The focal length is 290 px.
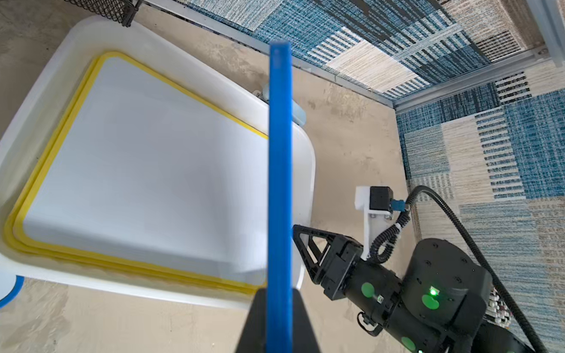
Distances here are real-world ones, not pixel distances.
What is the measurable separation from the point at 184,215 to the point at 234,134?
137 millimetres

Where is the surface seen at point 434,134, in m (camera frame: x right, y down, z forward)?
(0.442, -0.120, 0.834)

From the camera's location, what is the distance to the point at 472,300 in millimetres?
280

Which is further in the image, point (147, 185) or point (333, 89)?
point (333, 89)

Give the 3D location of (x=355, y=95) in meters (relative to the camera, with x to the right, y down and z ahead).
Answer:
(0.181, -0.195, 0.707)

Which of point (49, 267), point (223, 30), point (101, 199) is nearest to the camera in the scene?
point (49, 267)

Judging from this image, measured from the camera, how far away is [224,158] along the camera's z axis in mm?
429

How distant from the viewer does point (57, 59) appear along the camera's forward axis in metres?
0.283

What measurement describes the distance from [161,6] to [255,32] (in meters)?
0.168

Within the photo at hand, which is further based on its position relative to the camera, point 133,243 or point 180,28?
point 180,28

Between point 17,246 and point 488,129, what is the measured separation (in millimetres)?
916

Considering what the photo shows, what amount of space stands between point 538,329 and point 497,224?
0.679ft

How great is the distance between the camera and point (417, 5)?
498mm

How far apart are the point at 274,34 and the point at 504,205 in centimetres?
66.4

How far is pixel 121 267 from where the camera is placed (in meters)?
0.325

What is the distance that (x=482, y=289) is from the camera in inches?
11.14

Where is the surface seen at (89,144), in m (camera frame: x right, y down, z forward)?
(-0.214, -0.035, 0.317)

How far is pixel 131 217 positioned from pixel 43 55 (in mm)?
192

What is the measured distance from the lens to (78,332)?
303mm

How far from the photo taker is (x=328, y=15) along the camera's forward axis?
49.5 cm

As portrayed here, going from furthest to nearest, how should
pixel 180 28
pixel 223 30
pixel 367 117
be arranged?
pixel 367 117 → pixel 223 30 → pixel 180 28

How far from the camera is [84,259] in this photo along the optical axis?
11.88 inches
